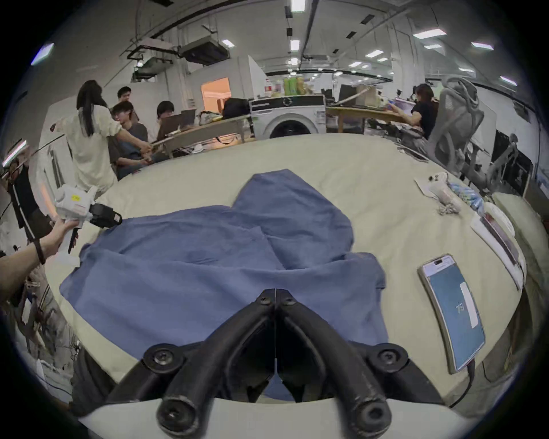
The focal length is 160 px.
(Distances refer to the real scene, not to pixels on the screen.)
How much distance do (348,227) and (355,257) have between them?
0.196ft

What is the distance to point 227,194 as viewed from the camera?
356 mm

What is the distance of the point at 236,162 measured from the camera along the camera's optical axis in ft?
1.886

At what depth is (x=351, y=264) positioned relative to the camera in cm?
15.8

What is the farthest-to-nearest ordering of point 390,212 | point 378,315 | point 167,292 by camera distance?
1. point 390,212
2. point 167,292
3. point 378,315

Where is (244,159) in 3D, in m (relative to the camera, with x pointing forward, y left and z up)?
(0.590, 0.114, 0.231)

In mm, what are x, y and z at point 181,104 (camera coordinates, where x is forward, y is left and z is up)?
(4176, 3297, 4063)

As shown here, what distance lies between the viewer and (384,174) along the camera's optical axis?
354mm

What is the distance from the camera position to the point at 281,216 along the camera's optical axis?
0.237 m

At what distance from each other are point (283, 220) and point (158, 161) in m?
1.729

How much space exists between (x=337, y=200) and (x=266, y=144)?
636 mm

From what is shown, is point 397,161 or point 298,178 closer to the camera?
point 298,178

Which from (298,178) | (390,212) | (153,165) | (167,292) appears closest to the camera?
(167,292)

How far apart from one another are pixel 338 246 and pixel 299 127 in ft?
4.115

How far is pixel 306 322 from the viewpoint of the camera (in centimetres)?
6.9

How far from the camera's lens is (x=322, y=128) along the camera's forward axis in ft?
3.723

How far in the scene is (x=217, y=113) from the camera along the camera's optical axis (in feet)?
3.909

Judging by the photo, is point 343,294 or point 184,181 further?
point 184,181

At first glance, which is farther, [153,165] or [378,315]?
[153,165]

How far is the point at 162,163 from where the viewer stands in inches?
37.93

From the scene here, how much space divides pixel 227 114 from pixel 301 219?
48.66 inches

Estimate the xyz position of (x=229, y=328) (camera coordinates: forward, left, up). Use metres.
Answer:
(0.065, 0.022, -0.052)
